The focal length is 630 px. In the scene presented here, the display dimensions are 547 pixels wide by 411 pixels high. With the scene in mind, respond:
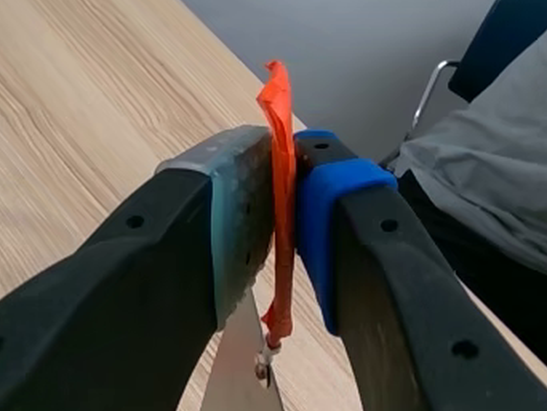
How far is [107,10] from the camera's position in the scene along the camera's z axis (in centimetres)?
63.7

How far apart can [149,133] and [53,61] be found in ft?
0.37

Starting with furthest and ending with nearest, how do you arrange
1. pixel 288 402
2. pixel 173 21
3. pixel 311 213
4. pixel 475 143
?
pixel 475 143 > pixel 173 21 > pixel 288 402 > pixel 311 213

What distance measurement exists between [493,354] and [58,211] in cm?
46.4

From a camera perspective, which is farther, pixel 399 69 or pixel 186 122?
pixel 399 69

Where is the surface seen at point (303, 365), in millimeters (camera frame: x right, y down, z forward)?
(23, 116, 472)

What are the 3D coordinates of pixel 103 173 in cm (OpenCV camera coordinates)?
(-13.6, -2.7, 52.2)

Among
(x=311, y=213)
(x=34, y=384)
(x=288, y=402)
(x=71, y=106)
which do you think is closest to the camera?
(x=34, y=384)

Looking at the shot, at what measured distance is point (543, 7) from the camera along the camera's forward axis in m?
0.81

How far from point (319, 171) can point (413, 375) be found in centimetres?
4.8

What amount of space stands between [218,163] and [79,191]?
1.398 ft

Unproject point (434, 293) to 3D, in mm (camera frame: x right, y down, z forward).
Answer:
(19, 10, 75)

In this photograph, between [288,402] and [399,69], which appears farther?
[399,69]

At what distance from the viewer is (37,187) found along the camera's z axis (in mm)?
498

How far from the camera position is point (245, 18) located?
0.98 meters

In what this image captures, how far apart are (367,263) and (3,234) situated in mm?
434

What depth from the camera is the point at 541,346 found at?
2.583 feet

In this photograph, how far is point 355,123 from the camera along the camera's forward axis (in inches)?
45.34

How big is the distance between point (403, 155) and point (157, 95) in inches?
16.08

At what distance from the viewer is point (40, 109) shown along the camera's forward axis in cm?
54.1

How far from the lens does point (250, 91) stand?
0.63 meters

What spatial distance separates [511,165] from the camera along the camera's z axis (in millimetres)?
736

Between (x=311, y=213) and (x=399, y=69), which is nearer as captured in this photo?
(x=311, y=213)
